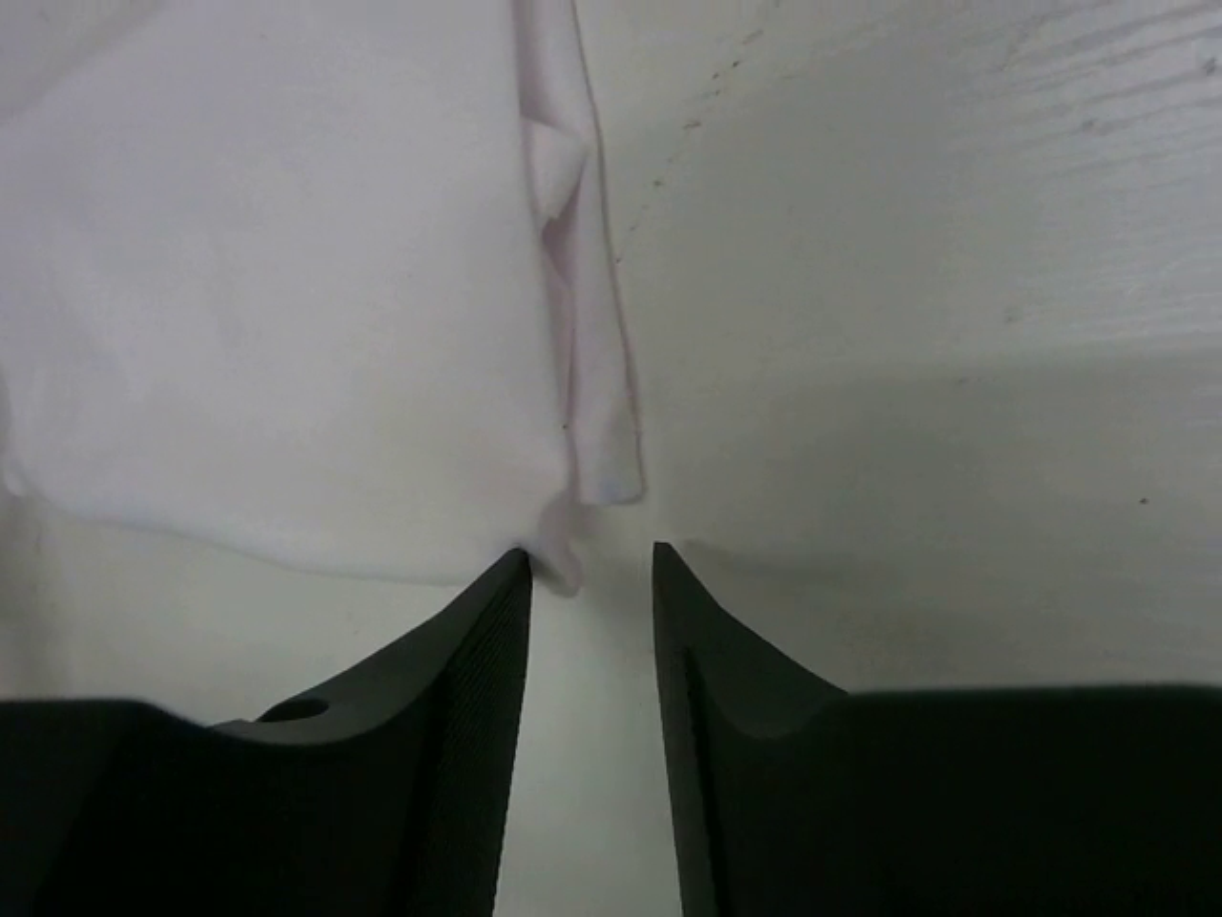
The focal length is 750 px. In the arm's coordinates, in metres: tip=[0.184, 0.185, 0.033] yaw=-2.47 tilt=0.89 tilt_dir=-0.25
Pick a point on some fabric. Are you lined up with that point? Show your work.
Fabric: at (312, 333)
Where the gripper would land, going straight down: (639, 541)
Gap right in the picture ≈ -0.111 m
Gap up in the picture ≈ 0.045 m
Picture right, in the arm's axes = (cos(yaw), sin(yaw)) = (cos(-2.47), sin(-2.47)) = (-0.783, -0.622)
Picture up, in the arm's axes = (-sin(yaw), cos(yaw)) = (0.622, -0.783)
Move = gap right × picture right + gap up × picture up = -0.111 × (-0.783, -0.622) + 0.045 × (0.622, -0.783) = (0.115, 0.034) m
New position = tip + move = (0.184, 0.185) + (0.115, 0.034) = (0.299, 0.219) m
Length of the move = √(0.115² + 0.034²) = 0.120 m
Lined up (within 0.02 m)? 0.120 ≥ 0.02, so no
